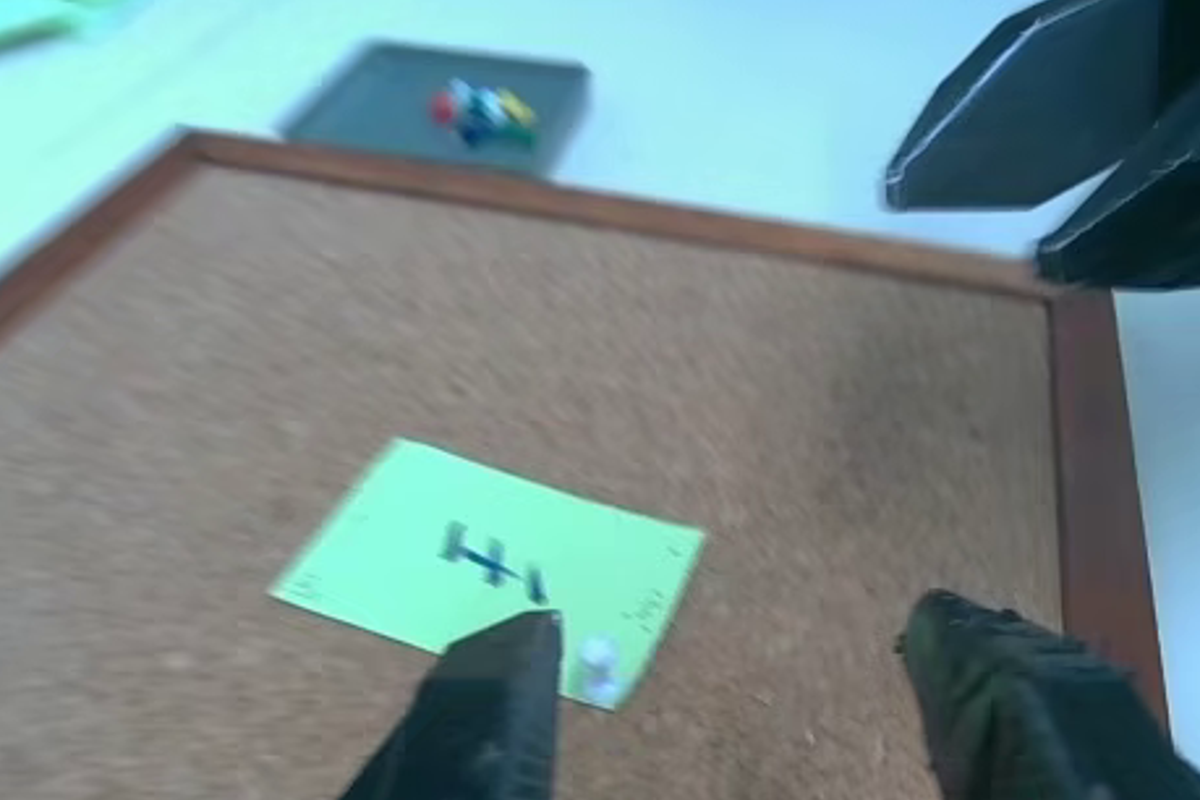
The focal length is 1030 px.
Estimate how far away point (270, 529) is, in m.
0.211
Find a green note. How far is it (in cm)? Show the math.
Pixel: (437, 547)
Edge pixels: (332, 516), (668, 624)
Span in pixels = √((668 − 332)² + (624 − 516)²) = 353 px
Actual span ≈ 7.4 cm
Distance = focal length × actual span / span in pixels = 1030 × 7.4 / 353 = 21.6 cm
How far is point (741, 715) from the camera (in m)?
0.186
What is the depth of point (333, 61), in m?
0.382
